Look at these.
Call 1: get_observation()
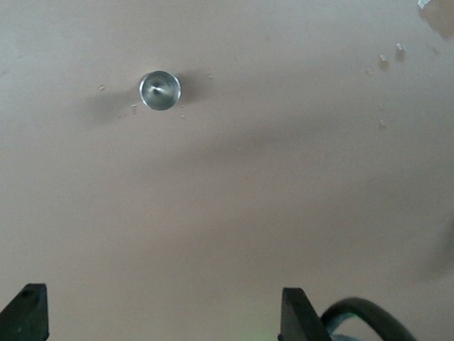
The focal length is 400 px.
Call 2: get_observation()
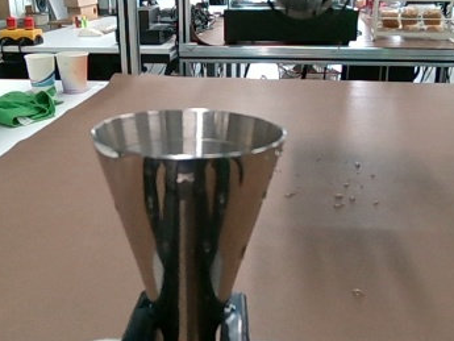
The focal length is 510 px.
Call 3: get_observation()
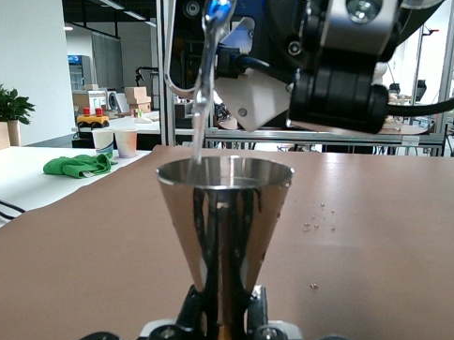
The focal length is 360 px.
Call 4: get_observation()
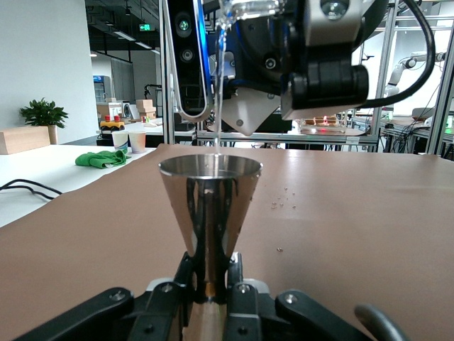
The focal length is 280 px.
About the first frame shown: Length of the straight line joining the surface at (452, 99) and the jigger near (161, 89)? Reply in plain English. The distance is about 50.5cm.
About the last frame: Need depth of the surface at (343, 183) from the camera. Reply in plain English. 74.9cm.
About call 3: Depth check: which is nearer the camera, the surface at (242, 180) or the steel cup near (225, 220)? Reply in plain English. Looks like the steel cup near (225, 220).
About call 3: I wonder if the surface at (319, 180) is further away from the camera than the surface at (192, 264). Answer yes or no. yes
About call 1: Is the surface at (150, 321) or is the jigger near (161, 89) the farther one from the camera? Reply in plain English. The surface at (150, 321) is the farther one.
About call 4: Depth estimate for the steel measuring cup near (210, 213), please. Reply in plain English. That's 11.2cm.
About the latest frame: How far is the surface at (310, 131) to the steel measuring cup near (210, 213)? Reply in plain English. I'd say 197.5cm.
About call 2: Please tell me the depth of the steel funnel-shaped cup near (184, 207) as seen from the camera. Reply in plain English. It's about 11.0cm away.
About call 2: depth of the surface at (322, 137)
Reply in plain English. Estimated at 81.5cm.
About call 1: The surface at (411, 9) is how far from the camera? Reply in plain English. That's 64.6cm.
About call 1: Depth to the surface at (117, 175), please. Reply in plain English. Around 59.6cm.
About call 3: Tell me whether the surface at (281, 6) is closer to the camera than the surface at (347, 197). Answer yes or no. yes
